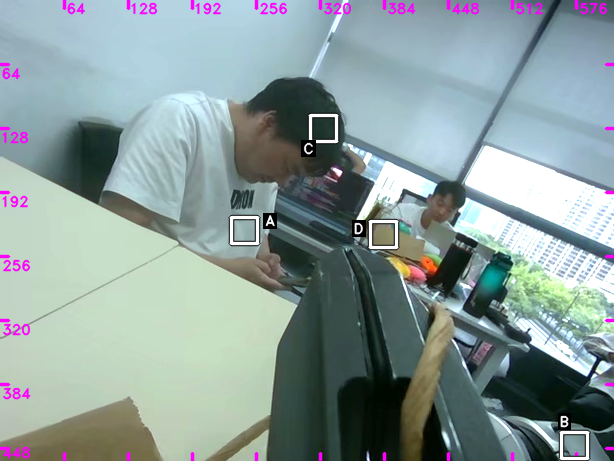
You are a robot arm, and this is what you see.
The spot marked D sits 146.1 cm from the camera.
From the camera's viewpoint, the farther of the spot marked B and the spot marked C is the spot marked C.
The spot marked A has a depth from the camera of 102.9 cm.
